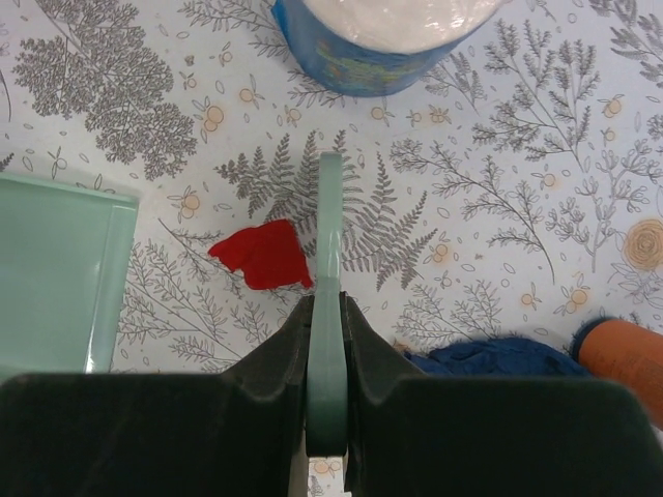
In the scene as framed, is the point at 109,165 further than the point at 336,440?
Yes

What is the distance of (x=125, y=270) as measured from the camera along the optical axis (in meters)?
0.277

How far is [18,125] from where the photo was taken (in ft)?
0.845

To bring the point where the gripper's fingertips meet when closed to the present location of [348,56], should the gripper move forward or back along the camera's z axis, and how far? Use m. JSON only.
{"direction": "forward", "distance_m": 0.043}

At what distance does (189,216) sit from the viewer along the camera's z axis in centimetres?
27.6

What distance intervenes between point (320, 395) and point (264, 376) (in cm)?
1.6

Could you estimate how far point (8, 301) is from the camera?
0.273 meters

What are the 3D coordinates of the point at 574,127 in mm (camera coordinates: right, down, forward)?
(175, -90, 290)

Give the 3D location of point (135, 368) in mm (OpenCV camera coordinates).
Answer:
(-140, 82, 288)

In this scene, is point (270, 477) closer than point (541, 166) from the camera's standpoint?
Yes

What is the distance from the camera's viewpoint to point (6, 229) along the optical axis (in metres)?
0.266

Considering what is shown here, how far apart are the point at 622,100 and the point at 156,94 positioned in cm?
32.4

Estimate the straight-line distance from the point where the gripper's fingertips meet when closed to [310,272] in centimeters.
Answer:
14.0

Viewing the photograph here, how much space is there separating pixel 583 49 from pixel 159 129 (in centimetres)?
29.7

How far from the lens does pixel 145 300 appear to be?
0.923 feet

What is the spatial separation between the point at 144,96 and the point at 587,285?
0.345 meters

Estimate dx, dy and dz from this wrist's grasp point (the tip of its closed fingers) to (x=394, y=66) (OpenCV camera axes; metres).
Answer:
(0.032, -0.110, 0.048)

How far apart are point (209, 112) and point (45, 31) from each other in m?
0.110

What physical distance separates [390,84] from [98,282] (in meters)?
0.230

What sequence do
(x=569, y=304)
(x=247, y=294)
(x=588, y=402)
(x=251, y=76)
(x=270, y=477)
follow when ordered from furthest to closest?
1. (x=569, y=304)
2. (x=247, y=294)
3. (x=251, y=76)
4. (x=270, y=477)
5. (x=588, y=402)

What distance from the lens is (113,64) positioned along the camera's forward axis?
0.257 metres

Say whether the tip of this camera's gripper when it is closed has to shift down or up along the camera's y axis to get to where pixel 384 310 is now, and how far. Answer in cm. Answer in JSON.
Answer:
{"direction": "down", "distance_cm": 2.3}

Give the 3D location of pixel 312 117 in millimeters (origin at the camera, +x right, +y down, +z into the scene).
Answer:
(-13, -91, 273)

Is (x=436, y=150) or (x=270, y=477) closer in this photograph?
(x=270, y=477)

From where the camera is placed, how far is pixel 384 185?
28.4 centimetres

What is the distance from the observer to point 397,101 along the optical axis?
0.277 m

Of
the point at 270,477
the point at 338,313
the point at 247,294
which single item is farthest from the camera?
the point at 247,294
